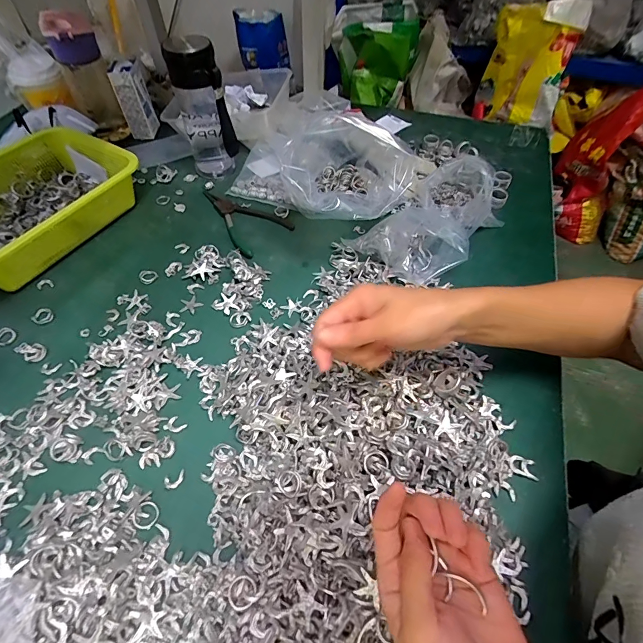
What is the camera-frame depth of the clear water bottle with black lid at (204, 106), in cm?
56.6
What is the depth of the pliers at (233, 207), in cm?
55.9
